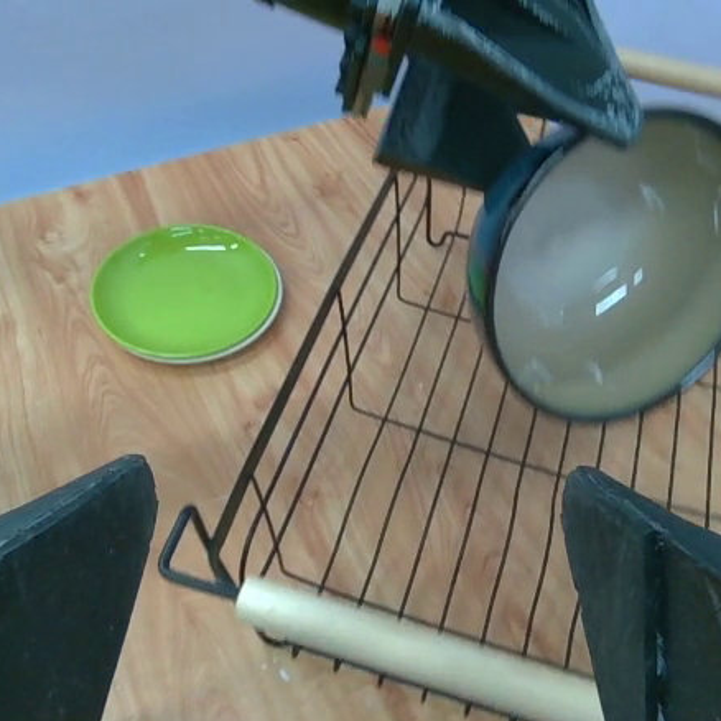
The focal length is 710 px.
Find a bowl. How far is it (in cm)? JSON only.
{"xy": [621, 231], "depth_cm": 29.9}
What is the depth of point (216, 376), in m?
0.56
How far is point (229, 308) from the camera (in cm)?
59.6
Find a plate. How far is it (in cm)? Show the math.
Location: (185, 287)
Edges: (91, 293), (282, 293)
Size in the image = 282 - 91 = 191 px
Real size ≈ 15.7 cm
Depth = focal length × real size / size in the image = 710 × 15.7 / 191 = 58.4 cm
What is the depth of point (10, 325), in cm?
58.6
